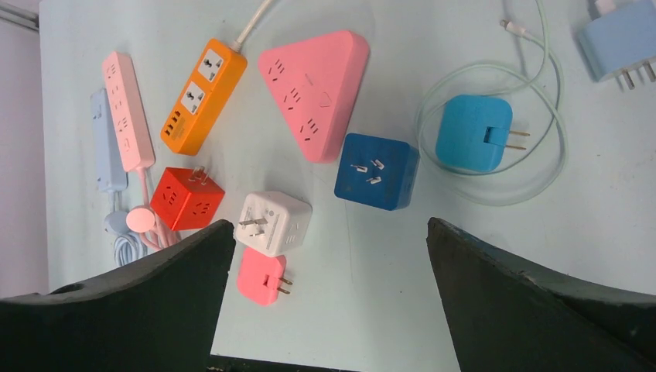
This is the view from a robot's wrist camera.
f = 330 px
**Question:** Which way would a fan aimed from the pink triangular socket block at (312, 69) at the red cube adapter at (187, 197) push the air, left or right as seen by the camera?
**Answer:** left

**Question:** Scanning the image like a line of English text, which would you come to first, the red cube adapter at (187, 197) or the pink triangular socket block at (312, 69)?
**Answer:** the red cube adapter

